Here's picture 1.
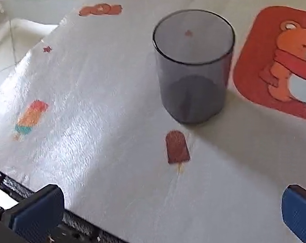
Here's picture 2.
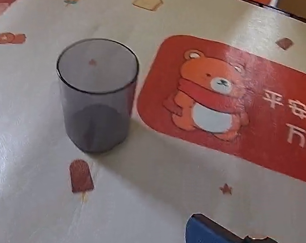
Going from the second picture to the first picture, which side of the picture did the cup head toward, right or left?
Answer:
right
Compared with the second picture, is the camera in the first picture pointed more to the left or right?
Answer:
left
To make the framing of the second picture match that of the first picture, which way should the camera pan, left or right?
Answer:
left
